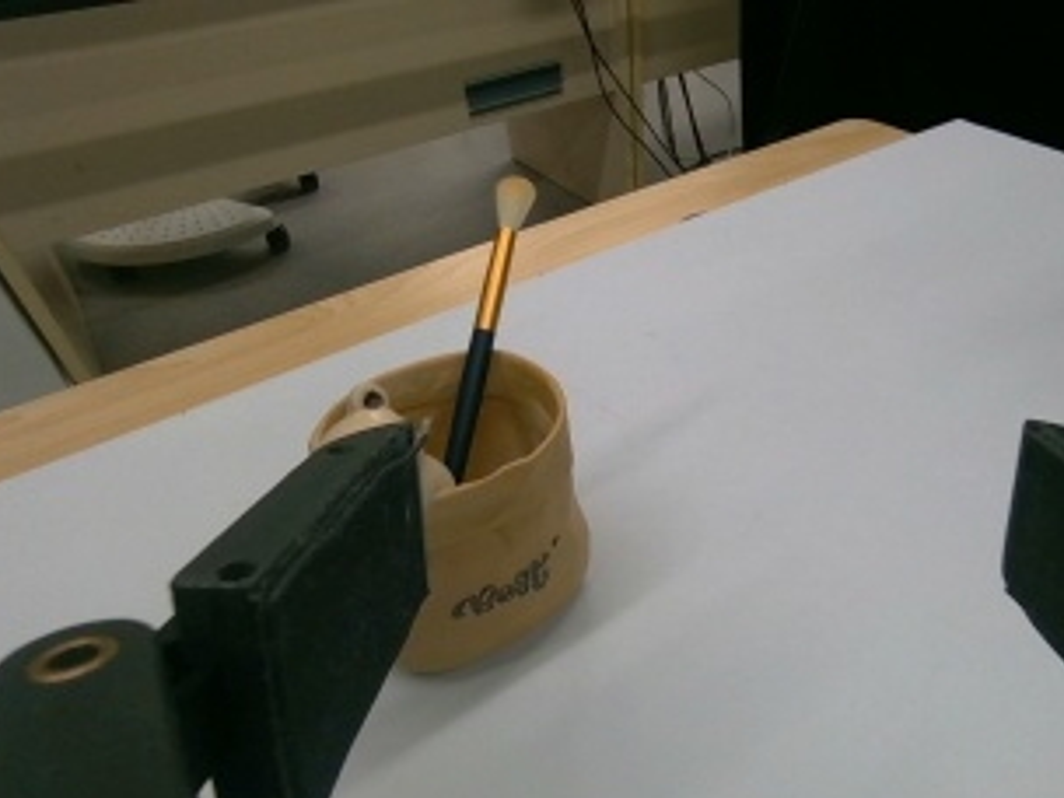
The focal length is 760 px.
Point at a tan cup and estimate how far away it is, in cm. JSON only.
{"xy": [505, 519], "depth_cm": 22.1}
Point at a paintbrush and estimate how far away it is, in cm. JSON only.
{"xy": [460, 439], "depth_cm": 25.2}
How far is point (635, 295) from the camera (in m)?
0.428
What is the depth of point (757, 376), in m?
0.369
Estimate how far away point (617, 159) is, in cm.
177.7
